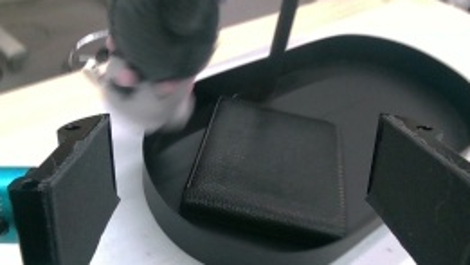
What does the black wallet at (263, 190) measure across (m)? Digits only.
0.096

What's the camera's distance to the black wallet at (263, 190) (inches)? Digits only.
9.6

